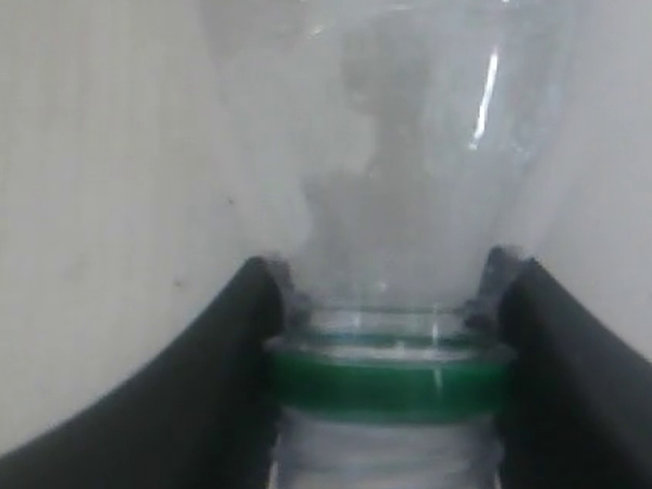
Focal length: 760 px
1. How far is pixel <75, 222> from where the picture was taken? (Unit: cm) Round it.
~15 centimetres.
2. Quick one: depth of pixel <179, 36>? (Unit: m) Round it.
~0.15 metres.
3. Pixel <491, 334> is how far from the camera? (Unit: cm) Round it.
~11 centimetres.
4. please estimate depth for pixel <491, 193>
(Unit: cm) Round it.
~14 centimetres.
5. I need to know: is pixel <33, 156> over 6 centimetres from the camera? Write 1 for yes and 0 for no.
1
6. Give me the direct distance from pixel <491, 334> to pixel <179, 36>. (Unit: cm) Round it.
~8 centimetres.
